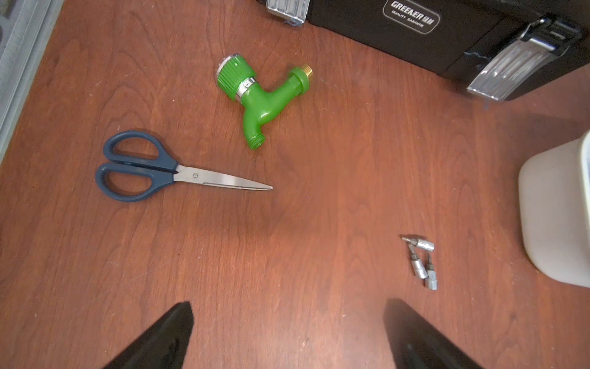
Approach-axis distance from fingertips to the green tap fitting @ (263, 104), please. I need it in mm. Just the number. 167
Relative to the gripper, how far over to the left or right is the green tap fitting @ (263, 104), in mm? 28 to the left
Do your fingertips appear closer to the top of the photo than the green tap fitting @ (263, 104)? no
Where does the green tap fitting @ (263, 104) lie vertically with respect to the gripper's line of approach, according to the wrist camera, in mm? 66 up
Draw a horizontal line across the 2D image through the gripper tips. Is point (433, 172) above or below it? above
